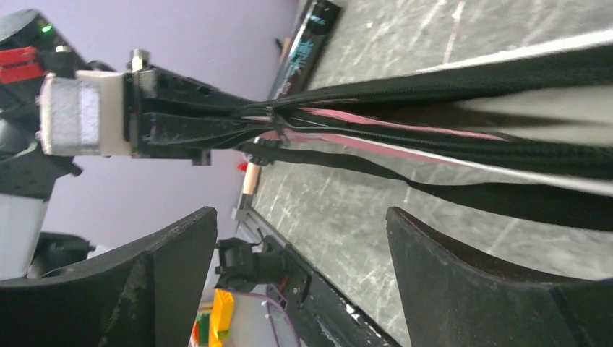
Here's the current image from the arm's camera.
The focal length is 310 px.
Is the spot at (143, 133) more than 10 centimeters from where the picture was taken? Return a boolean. true
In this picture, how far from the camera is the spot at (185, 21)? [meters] 0.724 meters
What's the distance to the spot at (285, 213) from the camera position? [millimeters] 688 millimeters
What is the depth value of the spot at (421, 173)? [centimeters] 40.3 centimeters
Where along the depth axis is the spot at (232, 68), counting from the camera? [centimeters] 79.8 centimeters
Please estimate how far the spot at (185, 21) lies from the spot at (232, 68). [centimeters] 14.6 centimeters
